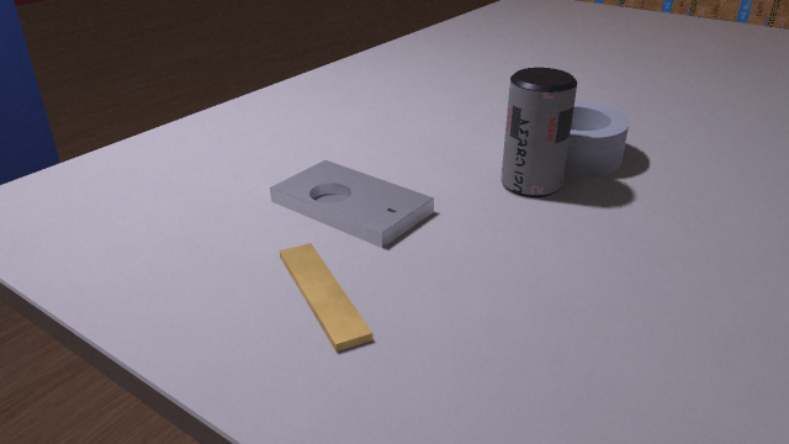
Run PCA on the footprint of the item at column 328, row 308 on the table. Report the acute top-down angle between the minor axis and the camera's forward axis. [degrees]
64 deg

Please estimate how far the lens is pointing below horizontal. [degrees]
31 deg

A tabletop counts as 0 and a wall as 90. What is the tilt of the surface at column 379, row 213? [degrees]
0 deg

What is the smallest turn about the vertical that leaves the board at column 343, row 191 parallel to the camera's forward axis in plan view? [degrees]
53 deg

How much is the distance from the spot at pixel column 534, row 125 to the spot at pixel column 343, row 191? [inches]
8 inches

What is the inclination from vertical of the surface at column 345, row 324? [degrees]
90 deg

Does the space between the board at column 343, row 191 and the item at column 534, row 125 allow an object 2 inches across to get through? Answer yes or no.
yes

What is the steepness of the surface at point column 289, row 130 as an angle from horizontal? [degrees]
0 deg

